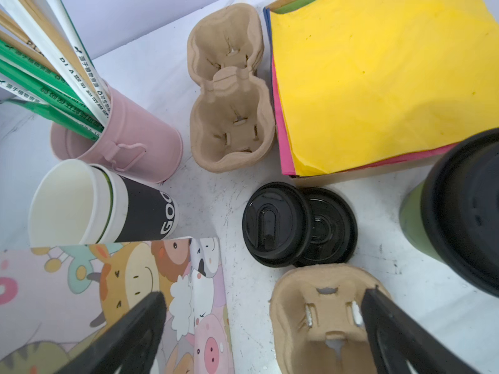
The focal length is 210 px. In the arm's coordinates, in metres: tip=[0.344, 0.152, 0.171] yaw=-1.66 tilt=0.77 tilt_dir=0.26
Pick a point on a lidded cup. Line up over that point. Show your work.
Lidded cup: at (497, 220)
Going straight down, the gripper lands at: (299, 271)
Gap right in the picture ≈ 0.110 m
Gap up in the picture ≈ 0.035 m
Picture right, in the arm's axes = (cos(yaw), sin(yaw)) = (cos(-1.66), sin(-1.66)) = (-0.089, -0.996)
Picture up, in the arm's axes = (-sin(yaw), cos(yaw)) = (0.996, -0.089)
Move = gap right · picture right + gap up · picture up = 0.110 · (-0.089, -0.996) + 0.035 · (0.996, -0.089) = (0.025, -0.113) m
Goal = tip + move = (0.344, 0.152) + (0.025, -0.113) = (0.369, 0.039) m
Distance to move = √(0.025² + (-0.113)²) = 0.116 m
Lined up before moving (within 0.02 m)? 0.116 ≥ 0.02, so no
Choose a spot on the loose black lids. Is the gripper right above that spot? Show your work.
Loose black lids: at (276, 223)
Going straight down, the gripper lands at: (299, 271)
Gap right in the picture ≈ -0.025 m
Gap up in the picture ≈ 0.043 m
Picture right, in the arm's axes = (cos(yaw), sin(yaw)) = (cos(-1.66), sin(-1.66)) = (-0.089, -0.996)
Picture up, in the arm's axes = (-sin(yaw), cos(yaw)) = (0.996, -0.089)
Move = gap right · picture right + gap up · picture up = -0.025 · (-0.089, -0.996) + 0.043 · (0.996, -0.089) = (0.045, 0.021) m
Goal = tip + move = (0.344, 0.152) + (0.045, 0.021) = (0.389, 0.173) m
Distance to move = √(0.045² + 0.021²) = 0.050 m
Lined up (within 0.02 m)? 0.050 ≥ 0.02, so no
